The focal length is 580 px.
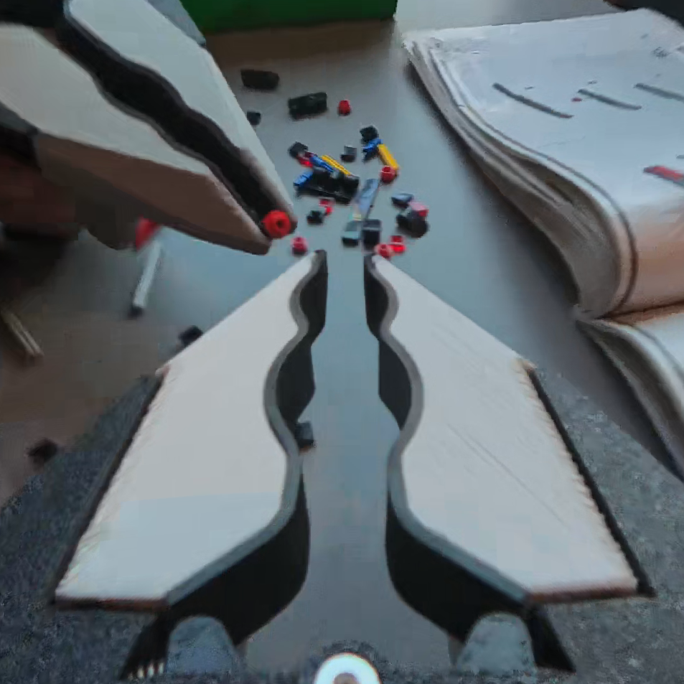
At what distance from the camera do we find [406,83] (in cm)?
35.5

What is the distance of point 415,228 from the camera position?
0.879ft

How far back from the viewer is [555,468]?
0.08 m

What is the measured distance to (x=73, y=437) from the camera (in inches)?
8.09

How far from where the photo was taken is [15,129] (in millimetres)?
144

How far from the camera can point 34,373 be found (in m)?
0.22

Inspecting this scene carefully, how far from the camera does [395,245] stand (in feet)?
0.86

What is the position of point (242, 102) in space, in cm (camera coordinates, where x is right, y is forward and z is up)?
(-5.9, 34.1, 14.5)

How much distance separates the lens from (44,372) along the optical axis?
8.76 inches

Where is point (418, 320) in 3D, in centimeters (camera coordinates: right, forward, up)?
(1.5, 10.9, 0.5)

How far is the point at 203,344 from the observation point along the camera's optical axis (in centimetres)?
10.3
